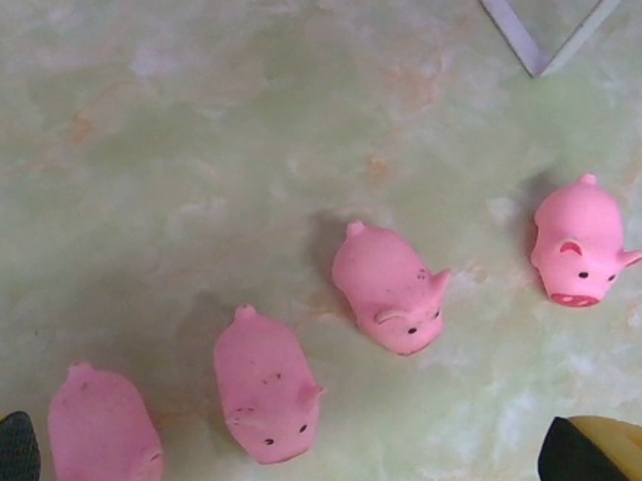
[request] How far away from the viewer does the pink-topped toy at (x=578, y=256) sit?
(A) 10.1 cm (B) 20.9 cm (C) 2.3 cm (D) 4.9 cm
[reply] B
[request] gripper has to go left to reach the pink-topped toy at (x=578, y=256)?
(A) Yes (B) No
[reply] B
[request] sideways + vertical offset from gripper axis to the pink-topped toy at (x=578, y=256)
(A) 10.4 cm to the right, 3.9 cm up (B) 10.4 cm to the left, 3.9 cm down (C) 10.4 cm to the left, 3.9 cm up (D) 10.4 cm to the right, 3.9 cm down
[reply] D
